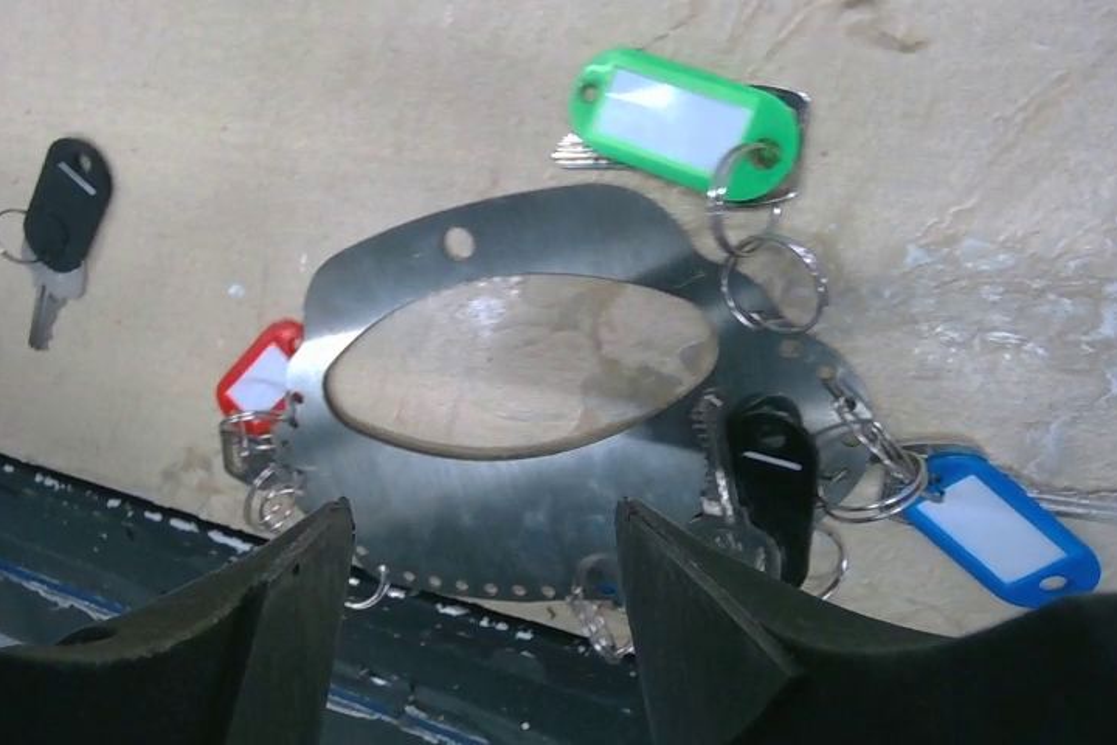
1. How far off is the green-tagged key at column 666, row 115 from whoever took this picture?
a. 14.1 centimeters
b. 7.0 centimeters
a.
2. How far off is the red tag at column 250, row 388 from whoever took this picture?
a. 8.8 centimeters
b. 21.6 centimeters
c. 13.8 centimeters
b.
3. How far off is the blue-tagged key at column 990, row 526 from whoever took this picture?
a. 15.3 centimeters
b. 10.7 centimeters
a.
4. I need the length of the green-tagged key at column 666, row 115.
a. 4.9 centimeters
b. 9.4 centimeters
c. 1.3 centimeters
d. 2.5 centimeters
a.
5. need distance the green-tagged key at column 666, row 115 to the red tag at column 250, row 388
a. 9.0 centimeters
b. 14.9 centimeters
b.
